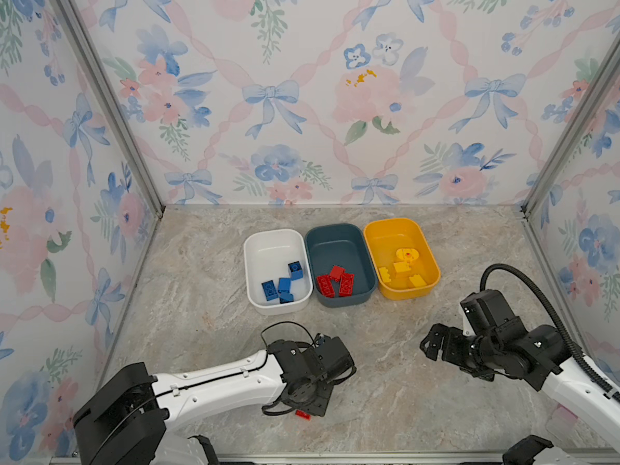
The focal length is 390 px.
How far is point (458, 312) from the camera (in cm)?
100.0
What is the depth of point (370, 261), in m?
1.020
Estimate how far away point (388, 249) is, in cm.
108.4
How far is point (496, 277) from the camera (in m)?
1.074
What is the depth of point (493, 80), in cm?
95.8
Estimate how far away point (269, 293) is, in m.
1.006
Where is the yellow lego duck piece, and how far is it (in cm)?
(405, 257), 107.0 cm
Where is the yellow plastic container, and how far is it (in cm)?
(405, 265), 105.2 cm
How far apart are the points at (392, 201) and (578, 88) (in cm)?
56.1
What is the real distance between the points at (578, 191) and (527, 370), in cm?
72.7
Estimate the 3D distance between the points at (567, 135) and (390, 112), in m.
0.481
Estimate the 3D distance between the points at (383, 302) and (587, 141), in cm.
68.0
